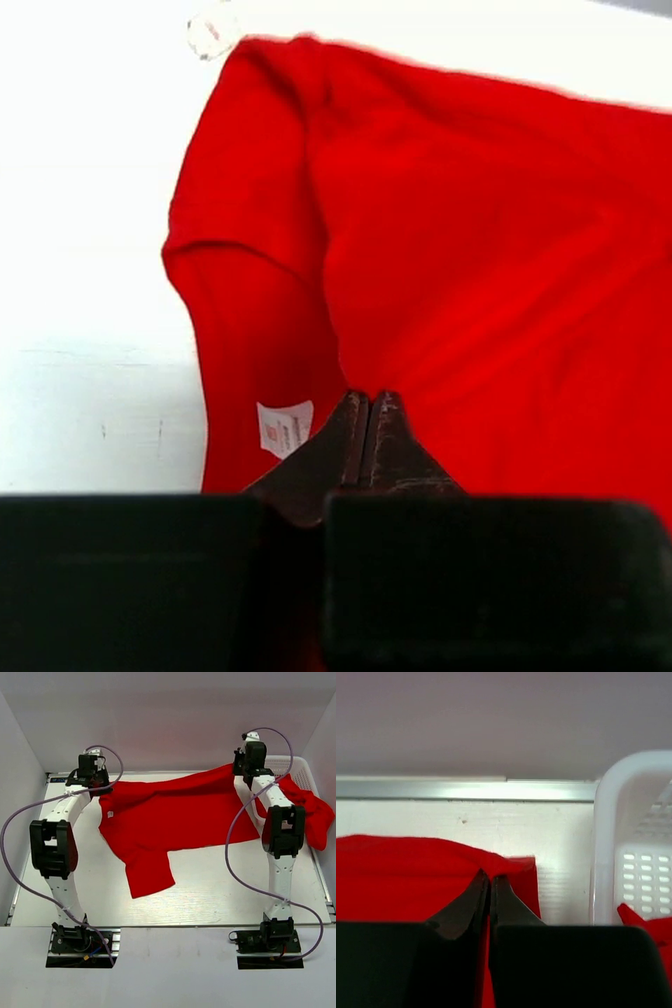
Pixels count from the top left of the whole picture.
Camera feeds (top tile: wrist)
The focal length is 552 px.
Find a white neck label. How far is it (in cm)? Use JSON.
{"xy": [284, 427], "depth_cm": 26.2}
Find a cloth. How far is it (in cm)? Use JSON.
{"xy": [517, 280], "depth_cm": 25.7}
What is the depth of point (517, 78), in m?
0.290
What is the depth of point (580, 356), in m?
0.287
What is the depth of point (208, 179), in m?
0.254
